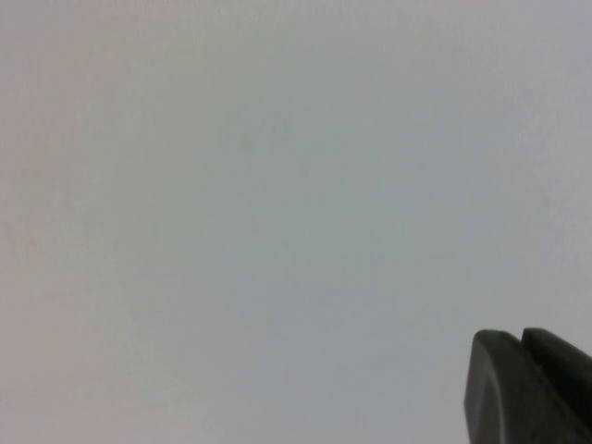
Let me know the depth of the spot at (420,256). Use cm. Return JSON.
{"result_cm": 34.9}
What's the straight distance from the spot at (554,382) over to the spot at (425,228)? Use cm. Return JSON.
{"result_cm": 26.0}
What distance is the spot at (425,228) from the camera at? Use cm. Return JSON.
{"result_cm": 34.7}
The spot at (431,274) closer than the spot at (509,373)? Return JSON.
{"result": false}
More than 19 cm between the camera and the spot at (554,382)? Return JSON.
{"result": false}
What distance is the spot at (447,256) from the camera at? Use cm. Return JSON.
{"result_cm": 34.8}
